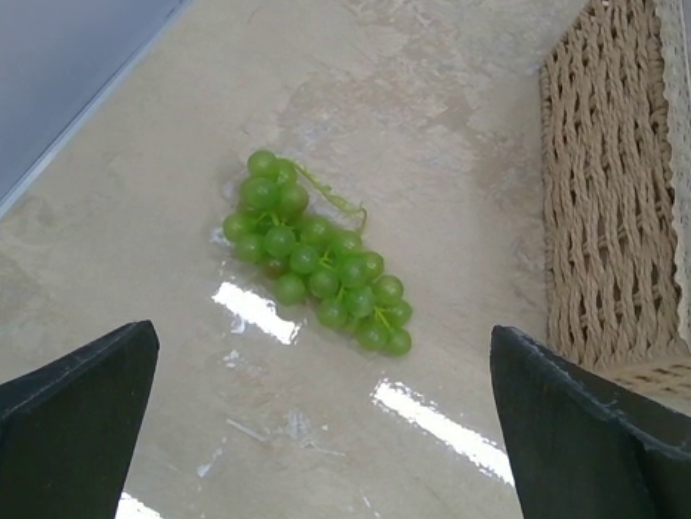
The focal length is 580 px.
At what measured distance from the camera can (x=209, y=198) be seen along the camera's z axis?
383 mm

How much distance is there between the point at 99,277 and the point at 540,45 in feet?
1.203

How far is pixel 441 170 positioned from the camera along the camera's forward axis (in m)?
0.406

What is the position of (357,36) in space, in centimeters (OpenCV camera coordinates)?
(0.9, -16.9, 43.2)

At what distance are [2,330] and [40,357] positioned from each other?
29 mm

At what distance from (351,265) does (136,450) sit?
0.164m

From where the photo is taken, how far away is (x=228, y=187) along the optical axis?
15.24 inches

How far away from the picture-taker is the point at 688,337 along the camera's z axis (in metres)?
0.243

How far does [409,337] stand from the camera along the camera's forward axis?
0.358m

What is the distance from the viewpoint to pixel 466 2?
1.482ft

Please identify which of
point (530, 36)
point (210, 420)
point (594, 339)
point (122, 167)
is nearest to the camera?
point (594, 339)

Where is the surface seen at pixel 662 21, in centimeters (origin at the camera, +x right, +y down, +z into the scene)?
(15.9, -11.9, 28.1)

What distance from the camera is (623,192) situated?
12.15 inches

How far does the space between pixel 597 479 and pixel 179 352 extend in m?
0.302

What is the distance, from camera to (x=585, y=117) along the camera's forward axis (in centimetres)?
35.9

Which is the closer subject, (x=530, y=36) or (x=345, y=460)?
(x=345, y=460)

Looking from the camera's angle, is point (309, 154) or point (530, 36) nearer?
point (309, 154)

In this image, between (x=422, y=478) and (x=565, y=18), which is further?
(x=565, y=18)

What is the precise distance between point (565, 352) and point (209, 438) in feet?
0.728

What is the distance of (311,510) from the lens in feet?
1.105

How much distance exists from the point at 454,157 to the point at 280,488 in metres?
0.248

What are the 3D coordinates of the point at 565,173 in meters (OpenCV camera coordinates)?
(0.145, -0.056, 0.375)

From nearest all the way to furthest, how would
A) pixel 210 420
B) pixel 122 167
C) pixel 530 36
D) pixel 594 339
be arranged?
pixel 594 339, pixel 210 420, pixel 122 167, pixel 530 36
